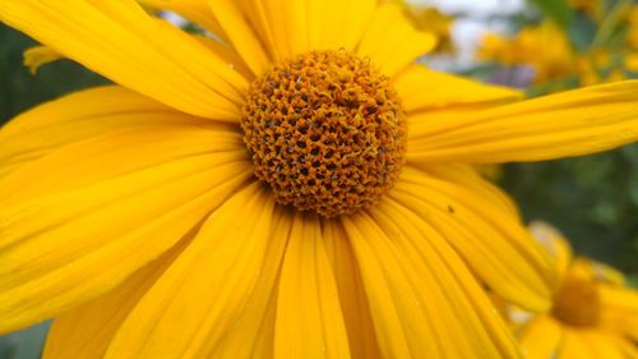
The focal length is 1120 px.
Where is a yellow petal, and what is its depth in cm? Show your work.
Pixel: (482, 238)
Edges: (403, 171), (550, 295)
Span in the image = sqrt((550 - 403)^2 + (295 - 171)^2) = 192 px
Real span ≈ 2.2 cm
Depth = focal length * real span / span in the image = 1120 * 2.2 / 192 = 12.8 cm
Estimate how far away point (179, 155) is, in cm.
11.6
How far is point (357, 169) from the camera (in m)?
0.122
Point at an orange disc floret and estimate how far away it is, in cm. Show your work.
Pixel: (326, 132)
Edges: (267, 72), (383, 193)
Span in the image = sqrt((383 - 267)^2 + (193 - 72)^2) = 168 px
Real span ≈ 1.8 cm
Depth = focal length * real span / span in the image = 1120 * 1.8 / 168 = 12.0 cm
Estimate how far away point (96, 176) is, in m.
0.111
